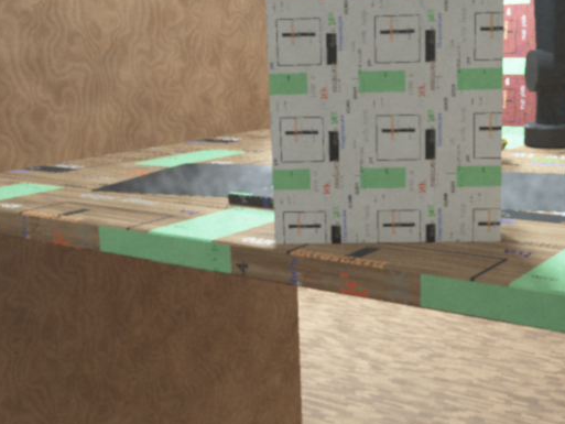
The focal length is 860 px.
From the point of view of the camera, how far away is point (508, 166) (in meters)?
1.128

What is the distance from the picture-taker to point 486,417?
6.945ft

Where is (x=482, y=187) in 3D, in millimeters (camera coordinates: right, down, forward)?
(169, -20, 718)

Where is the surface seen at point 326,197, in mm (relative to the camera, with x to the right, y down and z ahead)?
(38, -12, 734)

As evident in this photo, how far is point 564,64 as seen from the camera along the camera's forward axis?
1185mm

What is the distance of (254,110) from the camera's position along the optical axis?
1.678m

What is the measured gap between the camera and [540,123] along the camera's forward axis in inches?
51.04

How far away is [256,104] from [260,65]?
0.248 feet

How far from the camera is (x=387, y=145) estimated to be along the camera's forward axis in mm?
720

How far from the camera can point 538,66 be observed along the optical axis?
1.259 m

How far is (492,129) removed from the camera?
0.708 m

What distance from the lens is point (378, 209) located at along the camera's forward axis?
73.1 centimetres

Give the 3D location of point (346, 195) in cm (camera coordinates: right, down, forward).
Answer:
(5.4, -1.4, 73.2)

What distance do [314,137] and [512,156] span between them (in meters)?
0.576

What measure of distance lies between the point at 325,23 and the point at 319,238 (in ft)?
0.594
